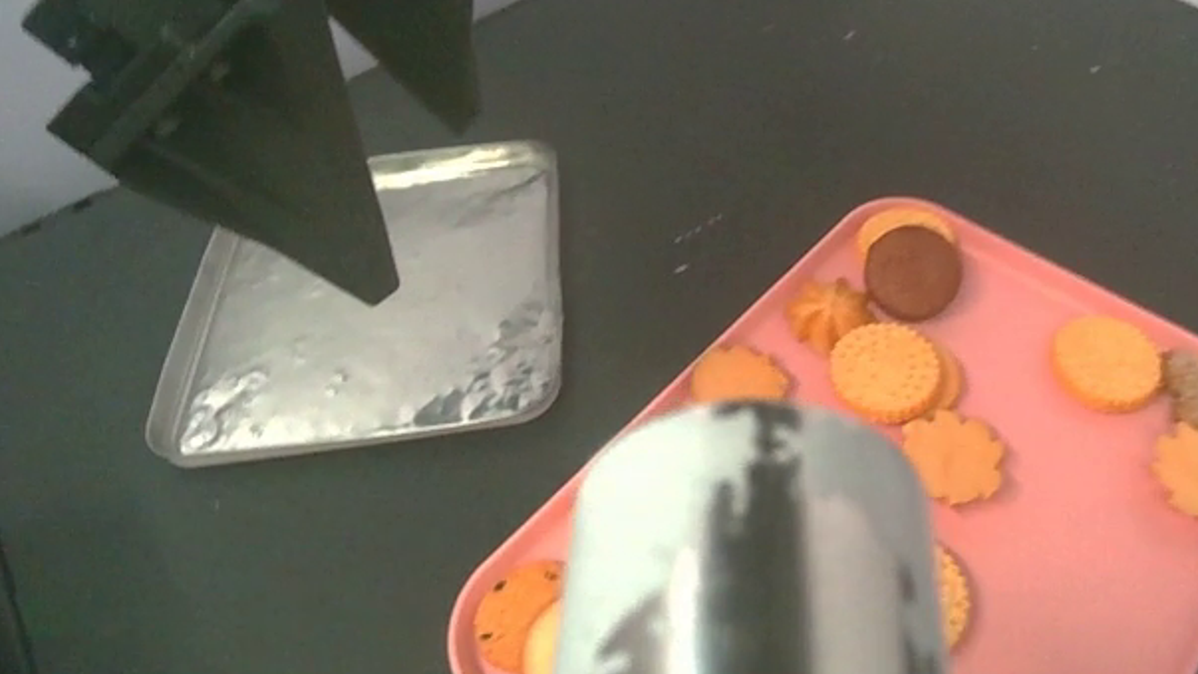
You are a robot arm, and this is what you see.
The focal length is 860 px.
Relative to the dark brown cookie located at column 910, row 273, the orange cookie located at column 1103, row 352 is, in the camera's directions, 8.0 cm to the right, 3.5 cm down and 1.9 cm back.
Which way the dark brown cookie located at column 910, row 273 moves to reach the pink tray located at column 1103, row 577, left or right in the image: right.
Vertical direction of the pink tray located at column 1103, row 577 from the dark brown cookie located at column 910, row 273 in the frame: down
